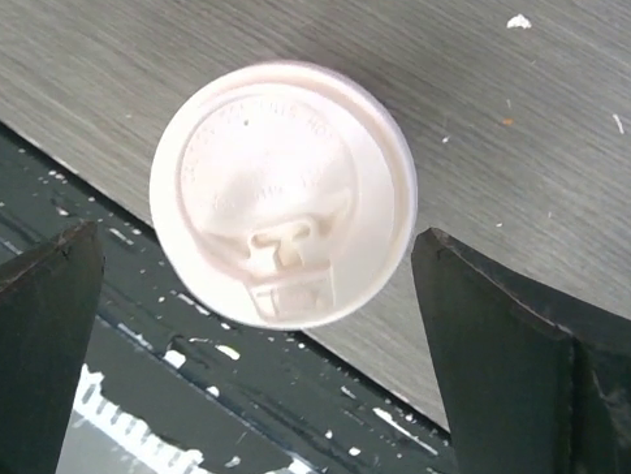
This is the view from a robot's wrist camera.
Input: Determine how far the end effector tips are from the sip lid at [284, 184]. (Unit: meters)
Output: Approx. 0.03 m
